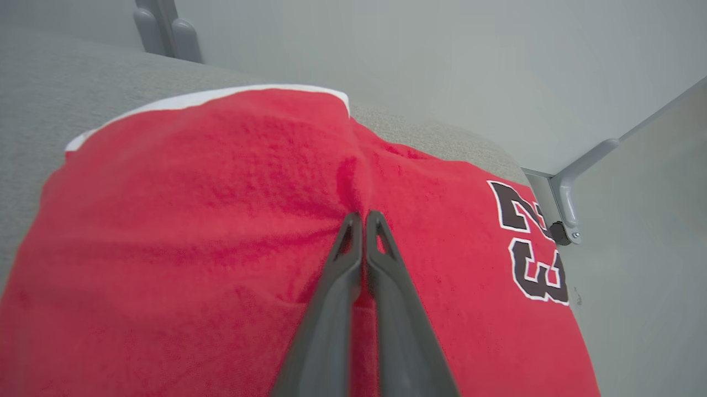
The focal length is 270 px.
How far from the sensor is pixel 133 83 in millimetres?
215

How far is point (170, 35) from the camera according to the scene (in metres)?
0.49

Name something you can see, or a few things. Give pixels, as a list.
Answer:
- garment (194, 220)
- grey metal bracket (564, 220)

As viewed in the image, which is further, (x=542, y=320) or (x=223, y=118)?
(x=542, y=320)

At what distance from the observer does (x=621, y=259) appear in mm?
762

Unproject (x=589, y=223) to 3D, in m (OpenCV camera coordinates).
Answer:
(0.709, 0.079, 0.803)

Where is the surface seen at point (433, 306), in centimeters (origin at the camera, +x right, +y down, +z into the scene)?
(4.4, 6.0, 14.8)

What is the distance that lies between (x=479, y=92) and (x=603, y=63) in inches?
8.39

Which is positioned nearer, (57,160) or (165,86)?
(57,160)

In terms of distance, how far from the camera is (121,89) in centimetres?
20.7

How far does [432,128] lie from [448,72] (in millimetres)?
279

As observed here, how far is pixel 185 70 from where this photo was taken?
0.24 metres

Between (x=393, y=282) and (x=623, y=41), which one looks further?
(x=623, y=41)

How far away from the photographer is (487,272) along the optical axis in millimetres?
175

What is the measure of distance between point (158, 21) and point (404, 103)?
0.48 metres

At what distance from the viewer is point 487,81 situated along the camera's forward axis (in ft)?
1.71

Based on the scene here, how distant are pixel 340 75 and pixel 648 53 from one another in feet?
1.81

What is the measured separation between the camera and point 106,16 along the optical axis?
46.5 centimetres
